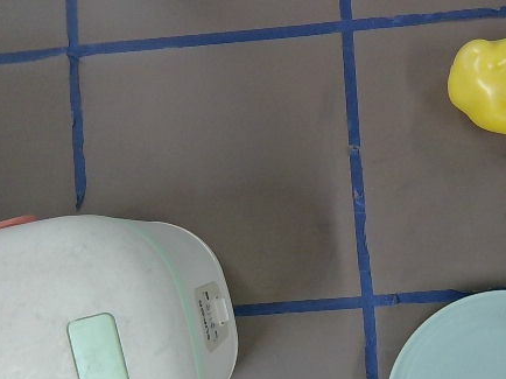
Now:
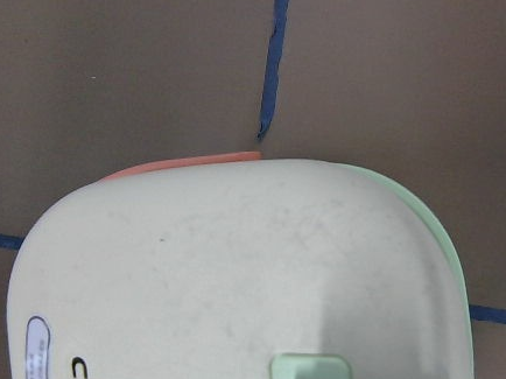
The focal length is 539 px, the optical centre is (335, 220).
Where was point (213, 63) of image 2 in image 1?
[30, 156]
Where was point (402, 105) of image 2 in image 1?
[184, 160]
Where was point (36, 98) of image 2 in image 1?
out of view
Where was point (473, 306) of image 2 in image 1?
[270, 303]
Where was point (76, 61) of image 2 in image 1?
out of view
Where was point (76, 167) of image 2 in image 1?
out of view
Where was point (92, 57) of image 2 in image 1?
out of view
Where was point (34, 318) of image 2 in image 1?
out of view
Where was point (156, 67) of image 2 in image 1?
out of view
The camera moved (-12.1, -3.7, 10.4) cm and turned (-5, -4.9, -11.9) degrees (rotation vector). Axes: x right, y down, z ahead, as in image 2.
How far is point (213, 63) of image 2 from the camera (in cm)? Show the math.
In image 1: (30, 156)
Lens distortion: small
Corrected for the turn = (30, 156) rotated by (5, 4.9, 11.9) degrees = (107, 56)
Disparity in x = 107 - 213 = -106 px
Pixels from centre = 107 - 335 = -228 px
Depth = (focal length * move right - pixels from centre * move ahead) / disparity = (539 * (-12.1) - (-228) * 10.4) / (-106) = (-6521.9 - (-2371.2)) / (-106) = -4150.7 / (-106) = 39.2 cm
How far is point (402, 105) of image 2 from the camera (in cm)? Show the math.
In image 1: (184, 160)
Lens distortion: small
Corrected for the turn = (184, 160) rotated by (5, 4.9, 11.9) degrees = (251, 88)
Disparity in x = 251 - 402 = -151 px
Pixels from centre = 251 - 335 = -84 px
Depth = (focal length * move right - pixels from centre * move ahead) / disparity = (539 * (-12.1) - (-84) * 10.4) / (-151) = (-6521.9 - (-873.6)) / (-151) = -5648.3 / (-151) = 37.4 cm
